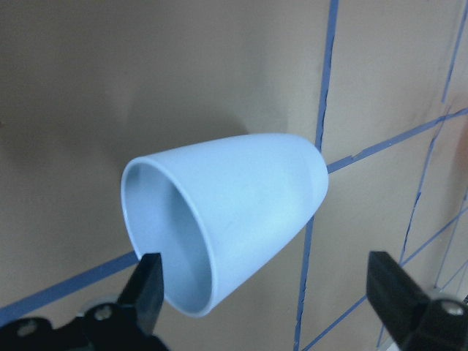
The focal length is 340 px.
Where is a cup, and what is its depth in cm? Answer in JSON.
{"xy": [218, 205], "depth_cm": 14.5}
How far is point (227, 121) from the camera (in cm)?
21.9
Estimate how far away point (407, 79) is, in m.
0.35
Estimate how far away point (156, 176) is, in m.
0.18
